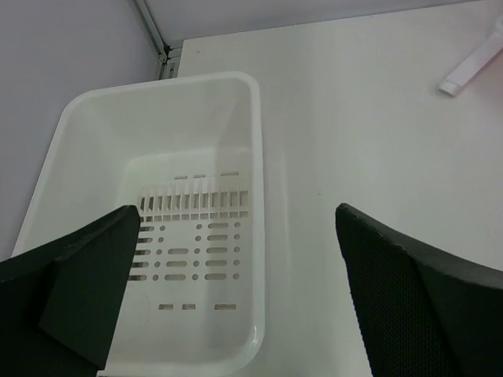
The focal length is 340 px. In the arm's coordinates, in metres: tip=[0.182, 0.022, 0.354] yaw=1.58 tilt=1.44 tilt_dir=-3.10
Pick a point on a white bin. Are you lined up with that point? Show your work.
White bin: pixel (170, 147)
Where the gripper would land if lowered vertically: (289, 326)
Gap right in the picture ≈ -0.172 m
Gap up in the picture ≈ 0.273 m
Picture right, in the arm's axes = (cos(yaw), sin(yaw)) = (cos(1.58), sin(1.58)) = (-0.009, 1.000)
Picture up, in the arm's axes = (-sin(yaw), cos(yaw)) = (-1.000, -0.009)
Move = gap right × picture right + gap up × picture up = -0.172 × (-0.009, 1.000) + 0.273 × (-1.000, -0.009) = (-0.271, -0.174) m
New position = tip + move = (0.182, 0.022) + (-0.271, -0.174) = (-0.089, -0.152) m
Length of the move = √((-0.271)² + (-0.174)²) = 0.322 m
Lined up (within 0.02 m)? 0.322 ≥ 0.02, so no
